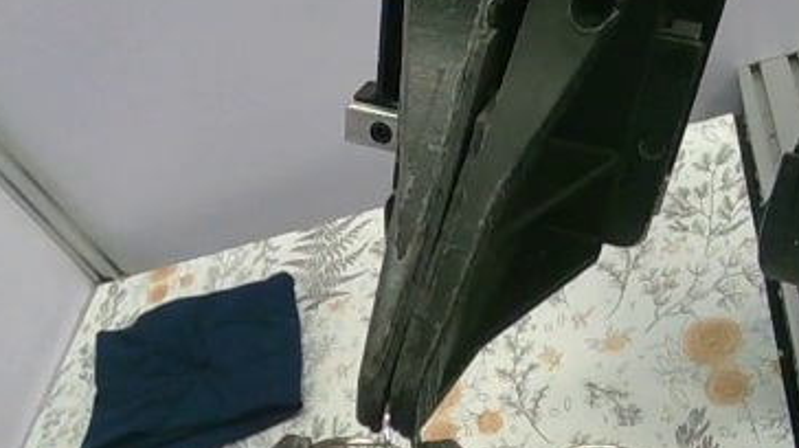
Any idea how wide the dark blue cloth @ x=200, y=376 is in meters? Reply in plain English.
Somewhere near 0.213 m.
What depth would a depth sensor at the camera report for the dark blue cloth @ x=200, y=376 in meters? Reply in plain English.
It's 0.761 m away.
